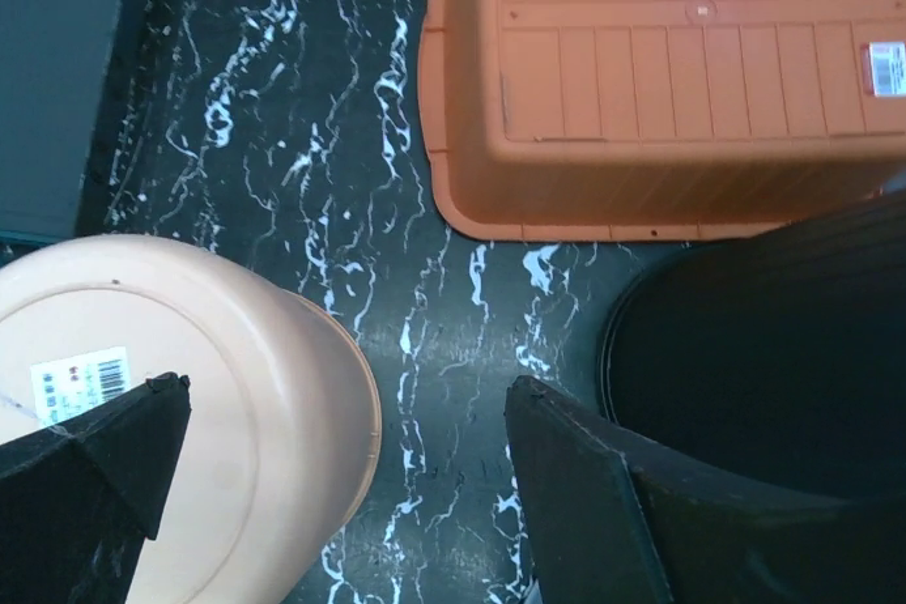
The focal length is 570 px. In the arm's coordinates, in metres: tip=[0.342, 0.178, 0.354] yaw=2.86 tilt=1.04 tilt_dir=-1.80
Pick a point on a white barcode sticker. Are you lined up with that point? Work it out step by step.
White barcode sticker: pixel (76, 382)
Going straight down, the gripper lands at: (394, 404)
Offset right in the picture ~ -0.129 m
Offset up in the picture ~ 0.007 m
Picture right, in the arm's axes = (cos(yaw), sin(yaw)) = (cos(2.86), sin(2.86)) = (-0.961, 0.278)
Picture up, in the arm's axes = (-sin(yaw), cos(yaw)) = (-0.278, -0.961)
Move = offset right * picture right + offset up * picture up = -0.129 * (-0.961, 0.278) + 0.007 * (-0.278, -0.961) = (0.122, -0.043) m
Goal = tip + move = (0.342, 0.178) + (0.122, -0.043) = (0.464, 0.135) m
Length of the move = sqrt(0.122**2 + (-0.043)**2) = 0.129 m
Lined up (within 0.02 m)? 0.129 >= 0.02, so no
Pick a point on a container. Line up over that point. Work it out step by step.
Container: pixel (646, 118)
Going straight down, the gripper lands at: (394, 404)
Offset right in the picture ~ 0.184 m
Offset up in the picture ~ 0.196 m
Picture right, in the arm's axes = (cos(yaw), sin(yaw)) = (cos(2.86), sin(2.86)) = (-0.961, 0.278)
Picture up, in the arm's axes = (-sin(yaw), cos(yaw)) = (-0.278, -0.961)
Move = offset right * picture right + offset up * picture up = 0.184 * (-0.961, 0.278) + 0.196 * (-0.278, -0.961) = (-0.231, -0.137) m
Goal = tip + move = (0.342, 0.178) + (-0.231, -0.137) = (0.111, 0.041) m
Length of the move = sqrt((-0.231)**2 + (-0.137)**2) = 0.269 m
Lined up before moving (within 0.02 m)? 0.269 >= 0.02, so no
